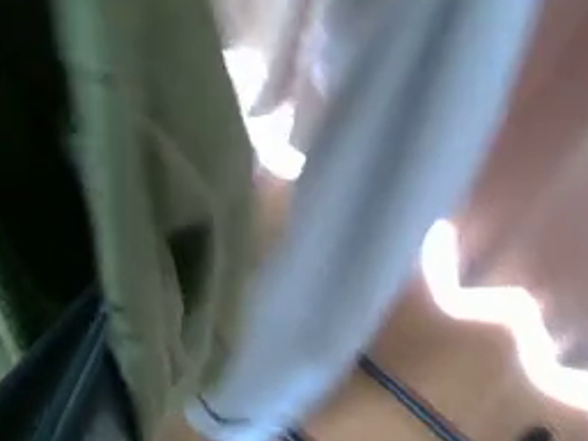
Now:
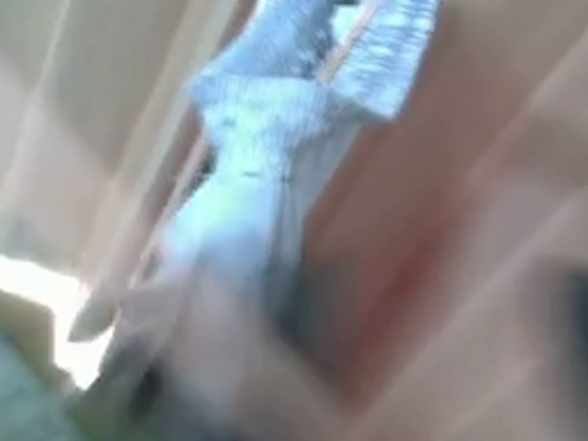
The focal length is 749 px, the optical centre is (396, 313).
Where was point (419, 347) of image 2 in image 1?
out of view
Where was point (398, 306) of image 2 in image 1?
out of view
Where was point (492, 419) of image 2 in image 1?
out of view
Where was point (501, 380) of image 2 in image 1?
out of view
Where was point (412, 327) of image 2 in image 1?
out of view
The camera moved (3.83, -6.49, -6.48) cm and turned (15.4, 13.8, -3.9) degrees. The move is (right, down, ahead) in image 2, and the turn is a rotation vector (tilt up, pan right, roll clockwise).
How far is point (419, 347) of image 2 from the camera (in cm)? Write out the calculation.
Same point in image 1: out of view, so can't triangulate
Depth: about 88.9 cm
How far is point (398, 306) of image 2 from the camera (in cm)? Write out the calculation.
Same point in image 1: out of view, so can't triangulate
Depth: about 87.8 cm
